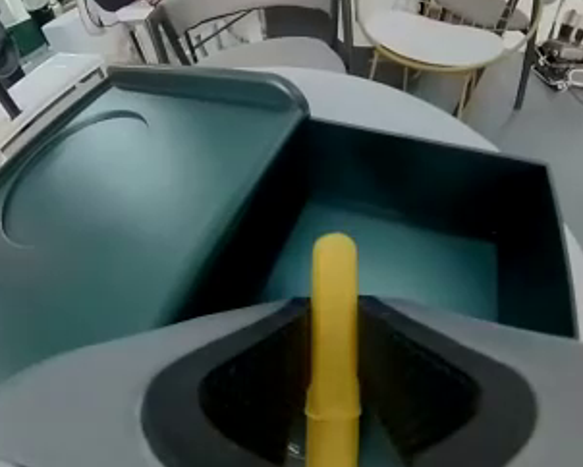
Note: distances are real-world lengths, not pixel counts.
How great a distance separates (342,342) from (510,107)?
1485 millimetres

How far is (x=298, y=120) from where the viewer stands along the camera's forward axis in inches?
4.58

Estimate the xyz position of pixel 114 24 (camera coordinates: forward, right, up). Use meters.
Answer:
(1.189, -0.993, 1.029)

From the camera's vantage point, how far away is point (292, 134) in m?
0.116

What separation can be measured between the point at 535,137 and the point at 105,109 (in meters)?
1.426

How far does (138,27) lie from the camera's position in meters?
1.188

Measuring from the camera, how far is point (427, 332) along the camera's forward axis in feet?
0.248

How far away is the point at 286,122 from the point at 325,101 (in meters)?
0.146

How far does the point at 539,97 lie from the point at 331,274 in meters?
1.653

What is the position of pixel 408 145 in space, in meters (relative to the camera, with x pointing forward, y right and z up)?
(0.113, 0.050, 0.036)

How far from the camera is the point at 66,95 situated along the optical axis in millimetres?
798

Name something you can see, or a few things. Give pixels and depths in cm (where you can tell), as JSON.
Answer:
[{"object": "yellow handle", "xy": [334, 371], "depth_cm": 10.8}, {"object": "open drawer", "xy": [412, 247]}]

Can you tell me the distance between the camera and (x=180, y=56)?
712 millimetres

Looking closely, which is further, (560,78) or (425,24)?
(560,78)

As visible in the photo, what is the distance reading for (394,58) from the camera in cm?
62.3

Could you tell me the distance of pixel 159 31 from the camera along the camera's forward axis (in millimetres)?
560

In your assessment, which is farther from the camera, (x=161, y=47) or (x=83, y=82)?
(x=83, y=82)

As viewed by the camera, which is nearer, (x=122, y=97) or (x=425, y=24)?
(x=122, y=97)
